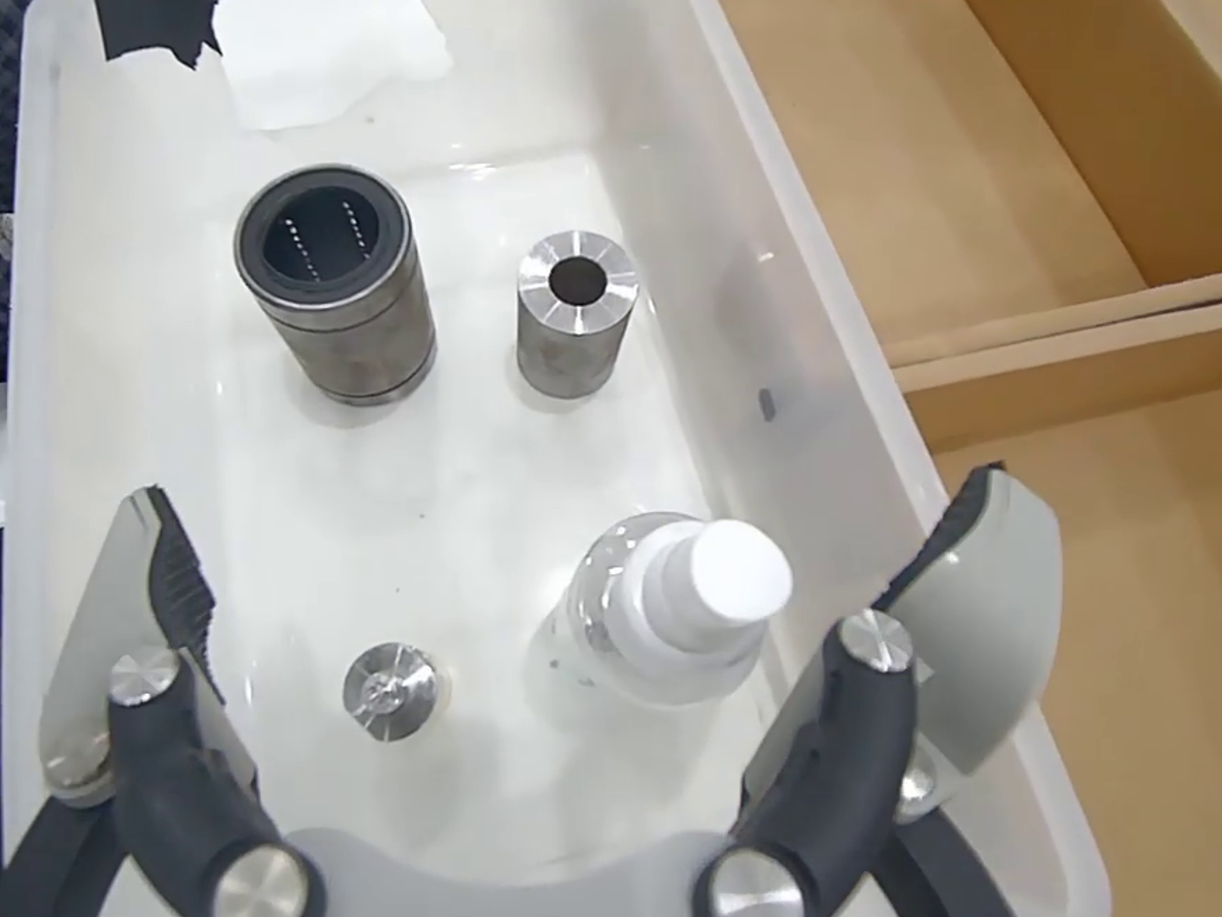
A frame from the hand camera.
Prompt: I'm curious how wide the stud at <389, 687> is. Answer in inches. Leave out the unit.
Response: 0.9

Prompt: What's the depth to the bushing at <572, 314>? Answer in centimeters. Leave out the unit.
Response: 20.5

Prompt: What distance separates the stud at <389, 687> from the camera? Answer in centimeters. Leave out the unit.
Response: 17.5

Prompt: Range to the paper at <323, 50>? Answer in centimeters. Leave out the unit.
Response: 22.2

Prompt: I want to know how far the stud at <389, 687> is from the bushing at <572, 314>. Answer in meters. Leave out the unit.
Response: 0.120

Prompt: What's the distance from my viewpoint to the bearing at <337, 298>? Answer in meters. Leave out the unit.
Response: 0.184

